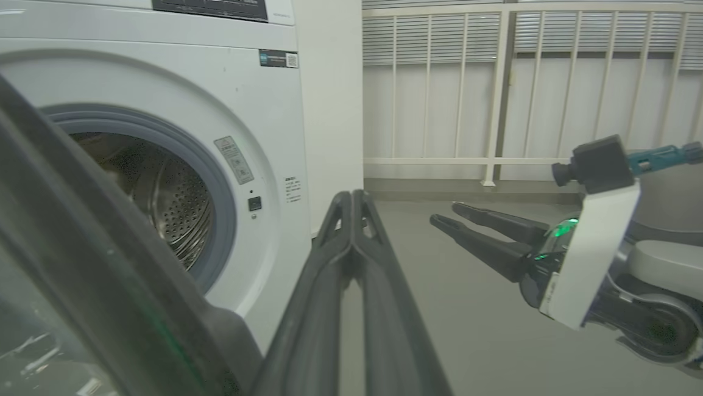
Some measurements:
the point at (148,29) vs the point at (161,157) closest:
The point at (148,29)
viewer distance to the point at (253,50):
42.9cm
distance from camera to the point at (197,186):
48.1cm
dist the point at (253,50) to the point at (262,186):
21.3cm
